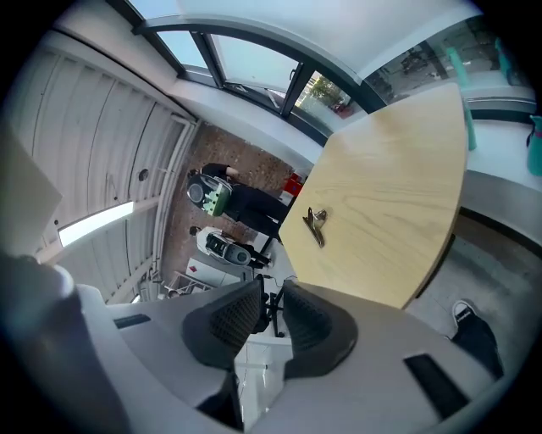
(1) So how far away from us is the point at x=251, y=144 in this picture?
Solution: 2.54 metres
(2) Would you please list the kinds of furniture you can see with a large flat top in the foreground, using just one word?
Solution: Table
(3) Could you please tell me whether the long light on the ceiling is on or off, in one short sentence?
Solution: The long ceiling light appears to be on.
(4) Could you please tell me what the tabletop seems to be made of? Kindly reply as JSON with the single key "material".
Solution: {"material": "wood"}
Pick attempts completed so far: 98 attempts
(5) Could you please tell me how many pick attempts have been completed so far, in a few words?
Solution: 98 attempts
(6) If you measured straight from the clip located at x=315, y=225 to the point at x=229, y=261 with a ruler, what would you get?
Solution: 2.01 metres
